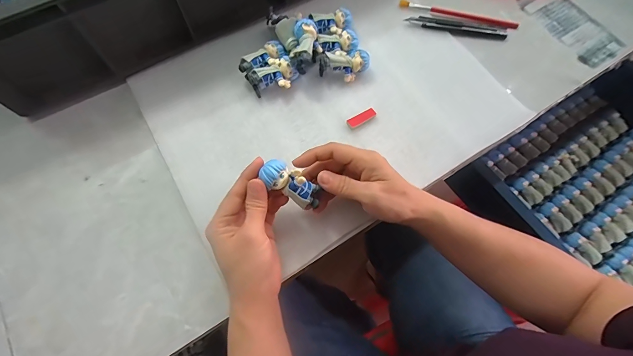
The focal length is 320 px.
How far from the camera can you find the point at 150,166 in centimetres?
36.4

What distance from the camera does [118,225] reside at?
1.123 ft

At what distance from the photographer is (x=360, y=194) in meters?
0.29

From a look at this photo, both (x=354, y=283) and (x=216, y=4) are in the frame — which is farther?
(x=354, y=283)

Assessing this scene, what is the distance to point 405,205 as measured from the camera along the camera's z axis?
296mm

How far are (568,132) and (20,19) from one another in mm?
860

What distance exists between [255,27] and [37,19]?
0.771 ft

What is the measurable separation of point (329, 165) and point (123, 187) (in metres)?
0.23

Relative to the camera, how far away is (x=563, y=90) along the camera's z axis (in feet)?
1.40

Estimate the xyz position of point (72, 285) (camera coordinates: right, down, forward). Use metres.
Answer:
(-0.243, 0.107, 0.318)

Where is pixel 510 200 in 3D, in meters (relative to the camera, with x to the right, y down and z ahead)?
(0.317, 0.037, 0.521)

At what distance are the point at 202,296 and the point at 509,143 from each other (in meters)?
0.62

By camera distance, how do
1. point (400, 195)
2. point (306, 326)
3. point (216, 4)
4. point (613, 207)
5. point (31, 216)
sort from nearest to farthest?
point (400, 195), point (31, 216), point (216, 4), point (306, 326), point (613, 207)

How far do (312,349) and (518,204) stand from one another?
0.40 meters

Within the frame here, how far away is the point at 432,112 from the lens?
1.307 feet

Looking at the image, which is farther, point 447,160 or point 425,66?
point 425,66

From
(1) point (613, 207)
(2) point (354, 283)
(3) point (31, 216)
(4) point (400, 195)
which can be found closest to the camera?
(4) point (400, 195)

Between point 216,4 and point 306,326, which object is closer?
point 216,4

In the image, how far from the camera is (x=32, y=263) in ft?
1.06

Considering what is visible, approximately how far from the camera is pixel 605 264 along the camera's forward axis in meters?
0.55

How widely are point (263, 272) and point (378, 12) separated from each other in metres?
0.38

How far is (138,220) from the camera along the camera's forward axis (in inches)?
13.56

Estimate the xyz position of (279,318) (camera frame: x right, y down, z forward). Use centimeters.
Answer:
(-3.4, 12.9, 29.2)
